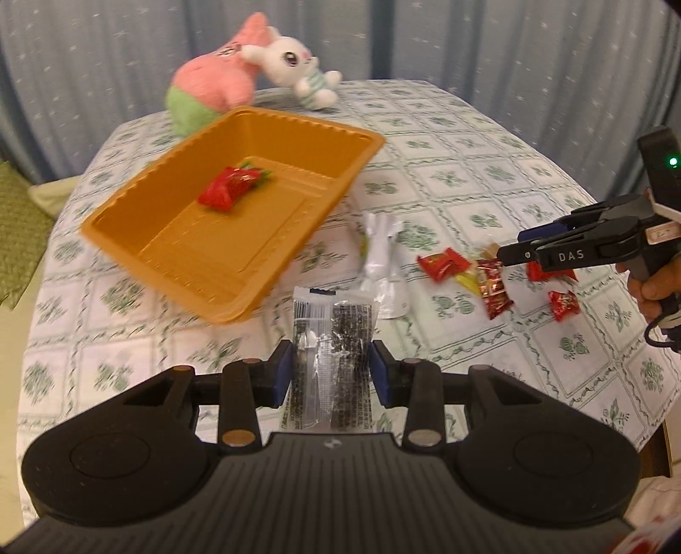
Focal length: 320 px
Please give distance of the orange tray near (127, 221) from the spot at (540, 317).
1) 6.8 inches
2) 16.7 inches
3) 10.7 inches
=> 2)
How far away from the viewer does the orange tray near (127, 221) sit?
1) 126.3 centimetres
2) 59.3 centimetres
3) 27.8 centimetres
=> 3)
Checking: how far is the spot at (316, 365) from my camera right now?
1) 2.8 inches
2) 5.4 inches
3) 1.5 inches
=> 2)
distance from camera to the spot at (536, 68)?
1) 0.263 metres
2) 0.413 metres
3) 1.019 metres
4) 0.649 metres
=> 4)
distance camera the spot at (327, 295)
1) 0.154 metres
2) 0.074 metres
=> 1)
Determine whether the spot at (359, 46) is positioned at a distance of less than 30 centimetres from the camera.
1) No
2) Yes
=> 1)
